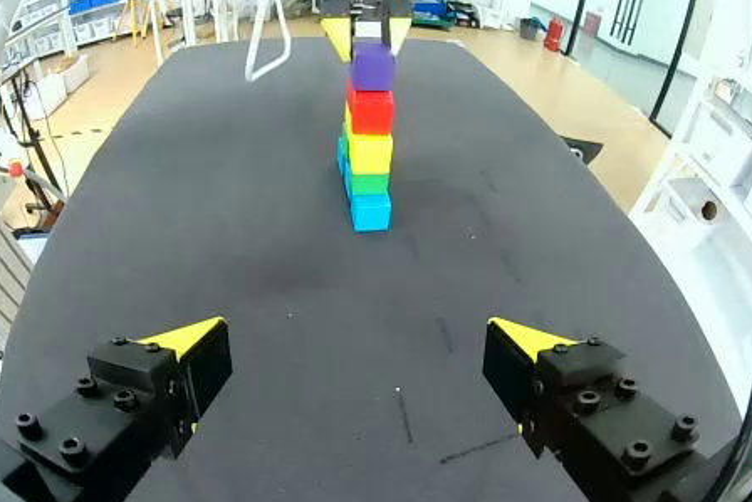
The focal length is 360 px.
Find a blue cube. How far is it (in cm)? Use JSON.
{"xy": [371, 210], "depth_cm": 30.4}
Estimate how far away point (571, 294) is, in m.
0.272
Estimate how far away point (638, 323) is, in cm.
24.6
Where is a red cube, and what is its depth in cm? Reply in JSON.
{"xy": [371, 109], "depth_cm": 26.0}
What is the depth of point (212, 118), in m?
0.450
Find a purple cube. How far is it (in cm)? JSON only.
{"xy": [371, 64], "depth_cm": 25.1}
